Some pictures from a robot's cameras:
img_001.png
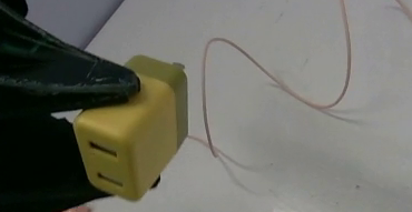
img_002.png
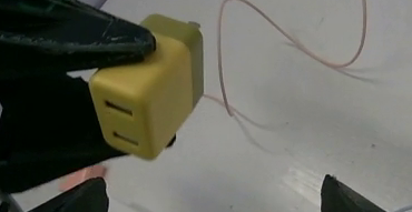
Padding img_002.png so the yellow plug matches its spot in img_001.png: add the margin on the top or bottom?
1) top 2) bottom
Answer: 1)
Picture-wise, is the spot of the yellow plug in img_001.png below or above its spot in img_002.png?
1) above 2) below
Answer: 2)
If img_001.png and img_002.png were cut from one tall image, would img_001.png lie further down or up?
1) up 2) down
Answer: 1)
